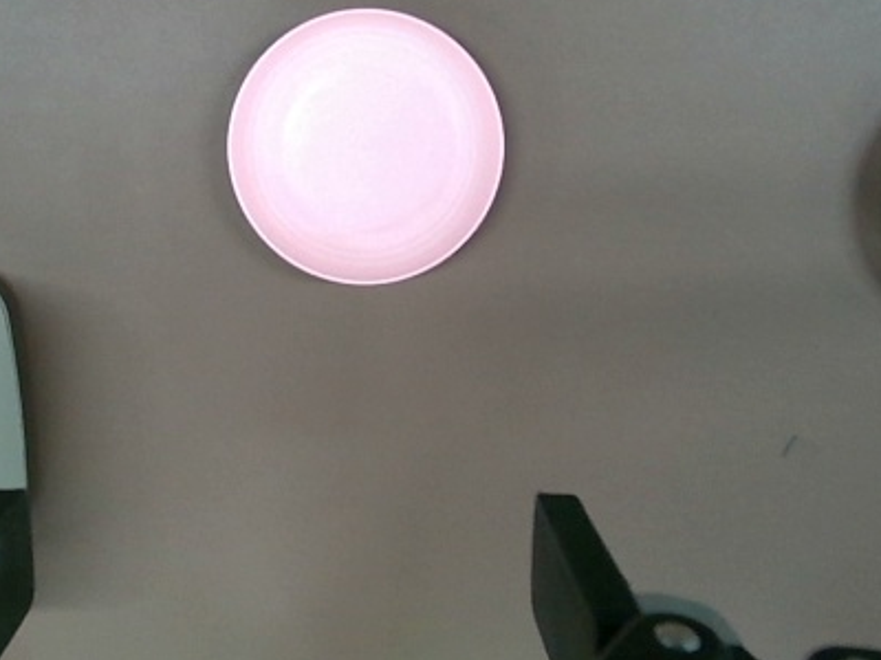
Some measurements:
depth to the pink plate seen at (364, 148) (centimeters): 63
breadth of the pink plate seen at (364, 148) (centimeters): 20
